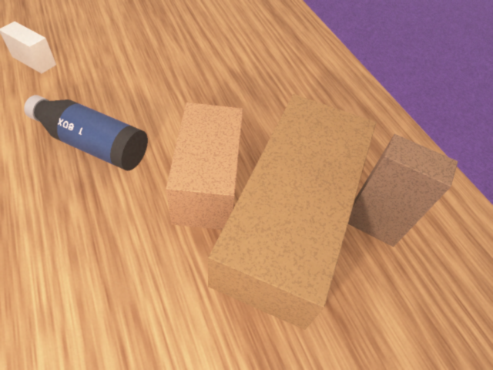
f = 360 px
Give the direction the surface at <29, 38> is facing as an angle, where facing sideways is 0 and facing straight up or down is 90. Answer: 90 degrees.
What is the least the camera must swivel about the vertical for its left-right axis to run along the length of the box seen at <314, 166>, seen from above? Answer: 68 degrees.
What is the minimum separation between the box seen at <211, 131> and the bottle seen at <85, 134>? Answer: 46 mm.
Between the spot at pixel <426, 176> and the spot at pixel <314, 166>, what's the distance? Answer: 105 mm.
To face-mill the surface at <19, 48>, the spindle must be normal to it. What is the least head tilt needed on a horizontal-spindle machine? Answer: 0 degrees.
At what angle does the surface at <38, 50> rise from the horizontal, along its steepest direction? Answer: 90 degrees.
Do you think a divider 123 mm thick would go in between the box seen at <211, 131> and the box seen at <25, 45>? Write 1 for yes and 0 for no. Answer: 1
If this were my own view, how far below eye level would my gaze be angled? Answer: 54 degrees.
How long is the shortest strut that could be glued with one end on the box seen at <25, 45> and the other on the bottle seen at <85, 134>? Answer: 88 mm.
